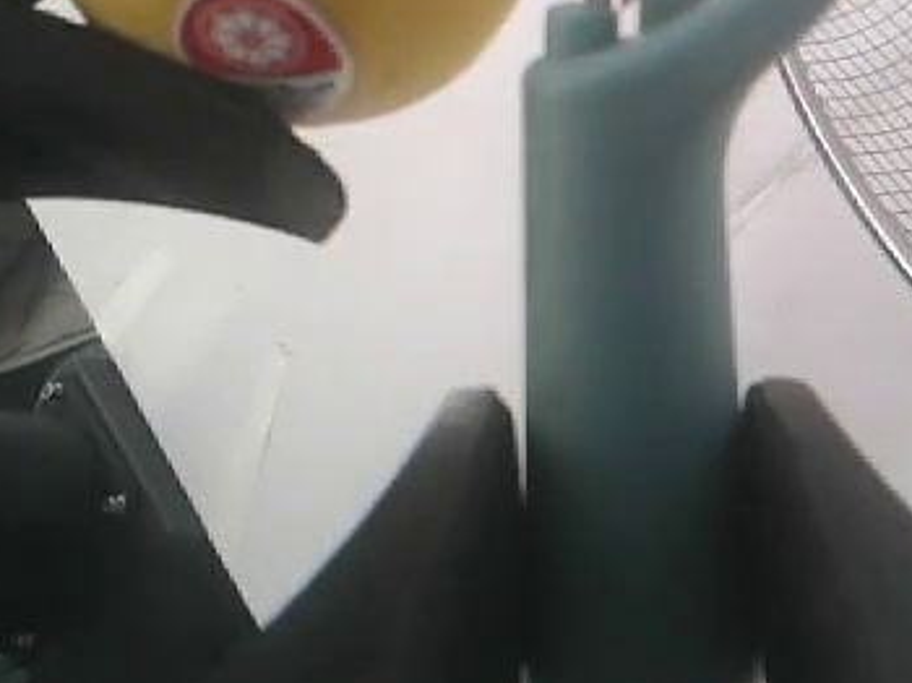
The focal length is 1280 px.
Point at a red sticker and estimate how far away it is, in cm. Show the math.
Location: (243, 29)
Endpoints: (178, 18), (345, 48)
Size in the image = sqrt((345 - 178)^2 + (48 - 18)^2) = 170 px
True size: about 1.6 cm
Depth = focal length * true size / size in the image = 1280 * 1.6 / 170 = 12.0 cm
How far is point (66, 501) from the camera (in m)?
0.502
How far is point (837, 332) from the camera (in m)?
0.377
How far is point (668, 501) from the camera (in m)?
0.103
